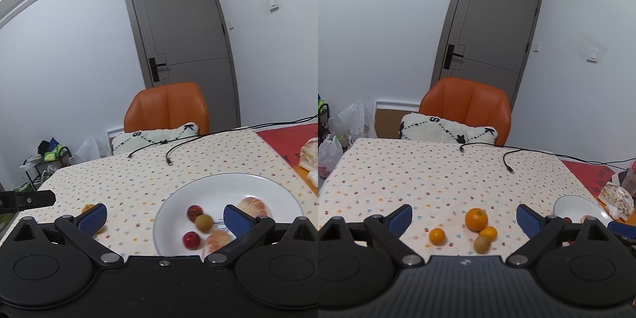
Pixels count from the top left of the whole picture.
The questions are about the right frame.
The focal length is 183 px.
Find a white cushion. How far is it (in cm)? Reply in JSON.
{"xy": [442, 129], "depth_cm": 85.0}
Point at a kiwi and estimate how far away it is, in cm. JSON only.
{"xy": [482, 244], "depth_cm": 24.9}
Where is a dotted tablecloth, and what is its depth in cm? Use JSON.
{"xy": [417, 176], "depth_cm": 38.5}
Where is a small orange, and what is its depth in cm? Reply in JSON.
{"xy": [488, 232], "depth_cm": 27.3}
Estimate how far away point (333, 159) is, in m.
1.131
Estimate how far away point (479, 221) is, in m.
0.282
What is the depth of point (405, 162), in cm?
41.9
